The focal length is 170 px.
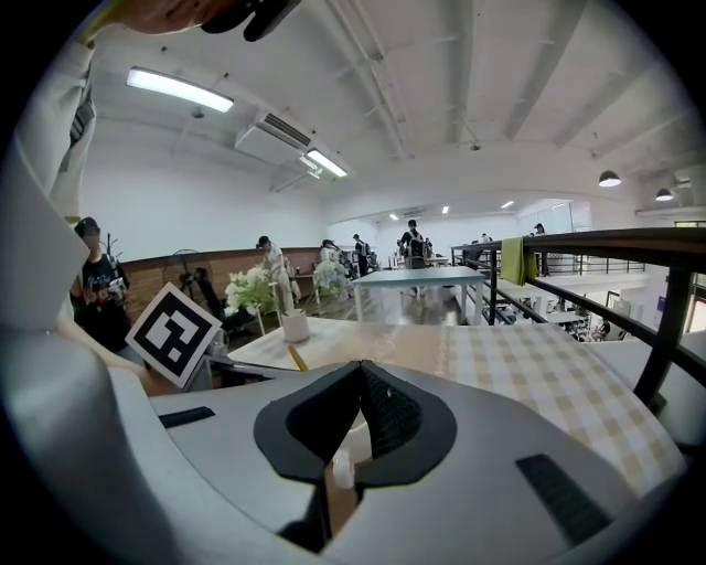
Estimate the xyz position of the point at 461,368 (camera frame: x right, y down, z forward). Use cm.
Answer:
(23.4, 19.2, 31.2)

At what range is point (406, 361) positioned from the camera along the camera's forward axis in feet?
1.24

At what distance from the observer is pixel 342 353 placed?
0.45 m

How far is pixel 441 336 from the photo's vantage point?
458 mm

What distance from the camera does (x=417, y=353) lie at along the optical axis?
40.1 centimetres

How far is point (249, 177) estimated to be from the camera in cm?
238.8

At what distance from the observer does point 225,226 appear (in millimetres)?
2136

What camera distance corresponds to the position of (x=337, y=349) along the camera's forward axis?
1.577 ft

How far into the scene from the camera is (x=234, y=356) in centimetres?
46.1

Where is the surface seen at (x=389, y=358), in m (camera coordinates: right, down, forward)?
(0.085, 0.196, 0.402)

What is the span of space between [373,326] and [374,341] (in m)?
0.11

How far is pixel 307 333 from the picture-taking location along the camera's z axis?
0.57 m

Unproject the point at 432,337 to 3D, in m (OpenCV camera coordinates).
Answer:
(0.229, 0.166, 0.461)
